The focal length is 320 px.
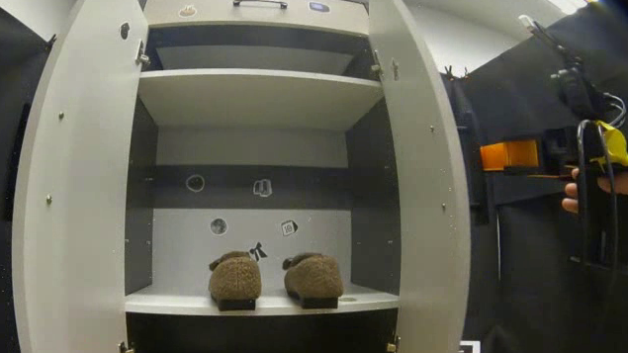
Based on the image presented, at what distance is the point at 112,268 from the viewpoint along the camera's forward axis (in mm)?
364

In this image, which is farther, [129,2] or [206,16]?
[206,16]

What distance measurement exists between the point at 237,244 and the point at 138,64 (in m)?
0.51

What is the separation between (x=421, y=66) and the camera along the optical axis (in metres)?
0.46

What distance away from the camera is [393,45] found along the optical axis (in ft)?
1.81

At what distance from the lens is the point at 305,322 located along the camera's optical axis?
0.67 meters

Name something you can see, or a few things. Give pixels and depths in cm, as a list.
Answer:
- white shoe cabinet (258, 98): 66.6 cm
- handle (260, 2): 63.9 cm

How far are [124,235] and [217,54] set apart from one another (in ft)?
1.78

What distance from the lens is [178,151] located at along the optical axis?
0.73 m

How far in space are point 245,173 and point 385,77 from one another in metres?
0.42

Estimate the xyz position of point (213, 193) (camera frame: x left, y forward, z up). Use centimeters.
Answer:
(24.1, 73.2, -4.3)

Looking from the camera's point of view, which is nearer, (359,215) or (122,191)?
(122,191)

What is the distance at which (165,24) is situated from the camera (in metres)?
0.57

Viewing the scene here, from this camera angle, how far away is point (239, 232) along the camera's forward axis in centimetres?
72.8

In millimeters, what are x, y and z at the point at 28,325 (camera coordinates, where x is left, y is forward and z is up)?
(230, 151, -133)

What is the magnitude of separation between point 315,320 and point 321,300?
0.32 meters

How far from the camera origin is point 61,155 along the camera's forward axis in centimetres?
24.9

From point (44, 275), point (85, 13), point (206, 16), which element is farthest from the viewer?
point (206, 16)
